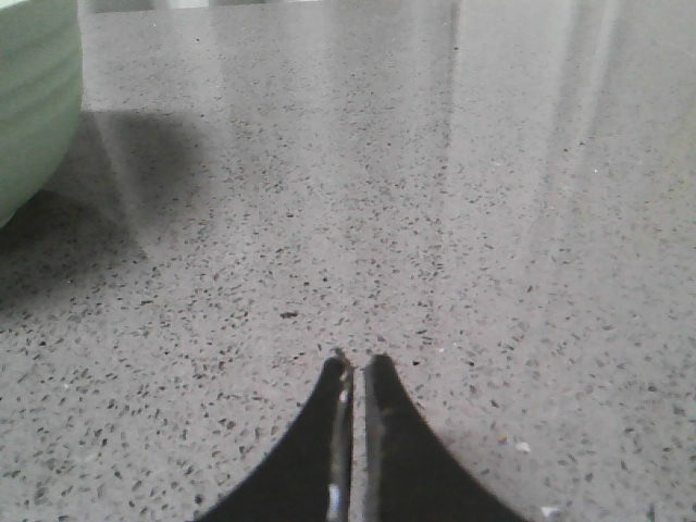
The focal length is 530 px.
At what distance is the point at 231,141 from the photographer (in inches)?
12.18

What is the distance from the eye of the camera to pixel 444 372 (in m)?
0.167

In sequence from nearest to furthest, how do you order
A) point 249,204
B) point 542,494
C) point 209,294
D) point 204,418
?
point 542,494
point 204,418
point 209,294
point 249,204

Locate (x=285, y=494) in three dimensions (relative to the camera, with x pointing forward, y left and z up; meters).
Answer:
(0.067, 0.008, -0.031)

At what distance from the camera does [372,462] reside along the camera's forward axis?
76mm

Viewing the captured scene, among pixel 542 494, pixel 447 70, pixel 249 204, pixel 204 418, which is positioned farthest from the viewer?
pixel 447 70

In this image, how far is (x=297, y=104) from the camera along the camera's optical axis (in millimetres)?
352

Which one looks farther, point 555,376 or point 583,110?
point 583,110

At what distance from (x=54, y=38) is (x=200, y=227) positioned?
0.293 feet

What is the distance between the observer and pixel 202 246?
227 mm

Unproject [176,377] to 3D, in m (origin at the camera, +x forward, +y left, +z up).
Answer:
(0.169, 0.056, -0.041)

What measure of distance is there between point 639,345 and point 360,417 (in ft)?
0.400

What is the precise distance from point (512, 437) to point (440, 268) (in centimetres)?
7.6

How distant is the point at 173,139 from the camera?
31.4 cm

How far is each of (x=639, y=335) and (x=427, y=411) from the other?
7.8 cm

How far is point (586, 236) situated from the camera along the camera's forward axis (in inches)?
8.71

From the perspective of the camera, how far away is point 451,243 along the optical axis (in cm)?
22.2

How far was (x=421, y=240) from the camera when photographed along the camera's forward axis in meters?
0.224

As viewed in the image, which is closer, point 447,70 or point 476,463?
point 476,463

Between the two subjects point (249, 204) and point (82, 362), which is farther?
point (249, 204)

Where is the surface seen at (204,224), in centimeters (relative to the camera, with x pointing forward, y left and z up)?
(24.1, 6.6, 1.1)

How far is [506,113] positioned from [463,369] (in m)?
0.206
